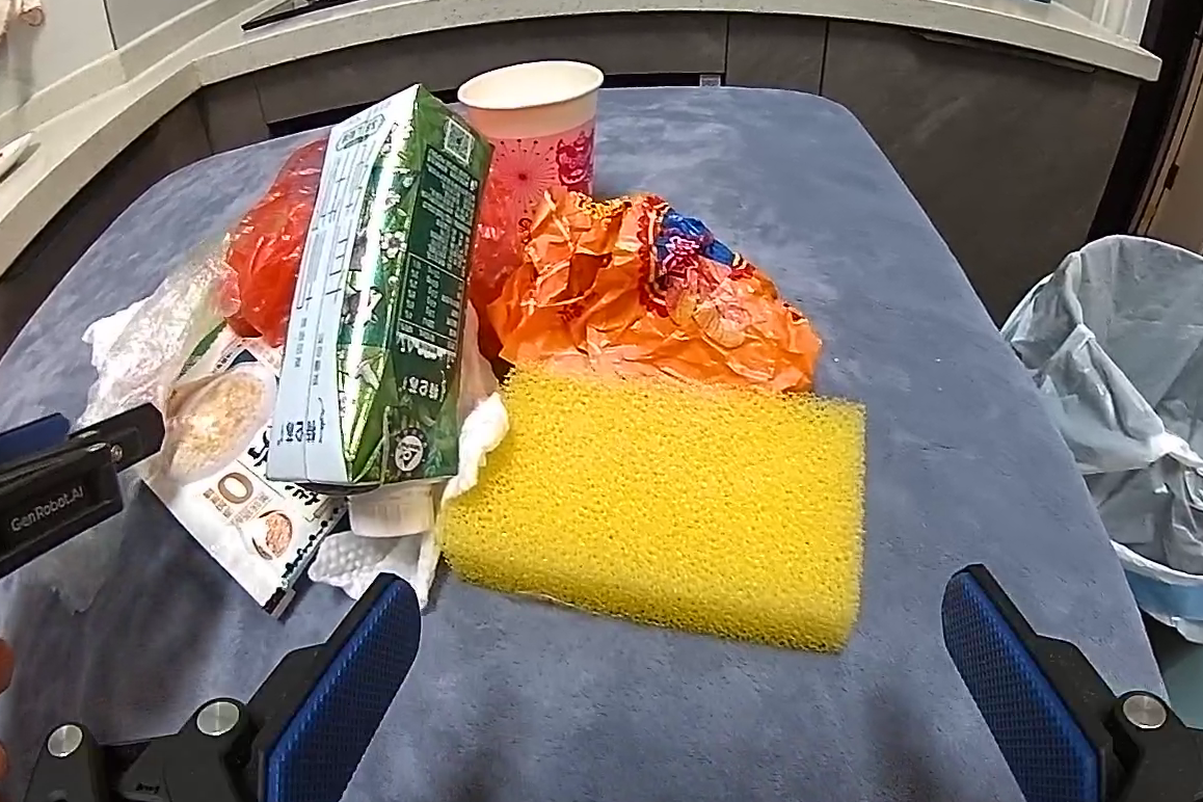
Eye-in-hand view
Find the distance between the orange wrapper and the camera. Report lengths in centimetres.

~22.6 cm

Find the distance between the yellow sponge and the camera. Report lengths in centimetres.

~17.9 cm

Find the distance between the red plastic bag seen at <267, 243> and the camera. Report lengths in centimetres.

~21.3 cm

Actual length of the yellow sponge, please. Report lengths in centimetres.

~11.2 cm

